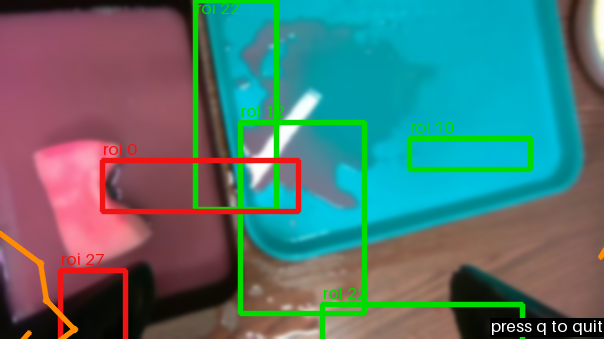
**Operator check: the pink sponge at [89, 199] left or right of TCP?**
left

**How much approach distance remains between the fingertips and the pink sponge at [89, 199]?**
about 12.3cm

